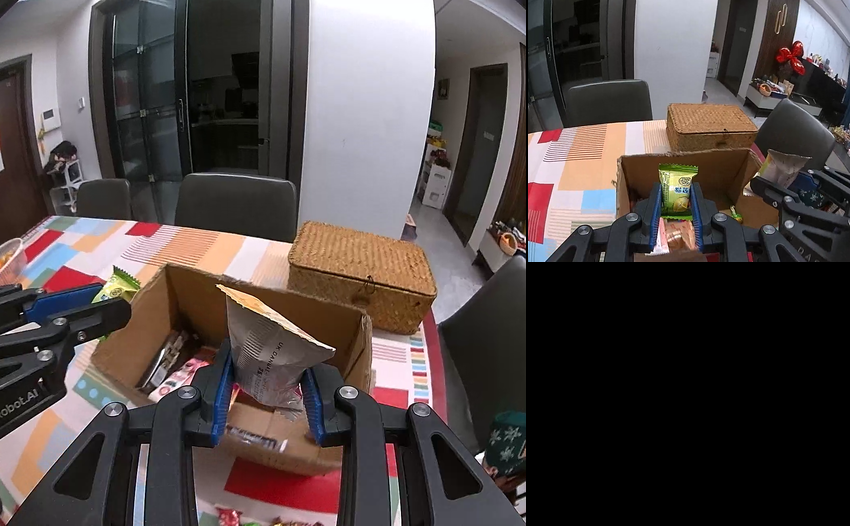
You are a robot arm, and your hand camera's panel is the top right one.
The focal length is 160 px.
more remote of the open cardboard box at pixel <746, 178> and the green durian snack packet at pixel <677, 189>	the open cardboard box
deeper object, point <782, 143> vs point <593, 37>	point <593, 37>
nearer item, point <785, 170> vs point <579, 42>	point <785, 170>
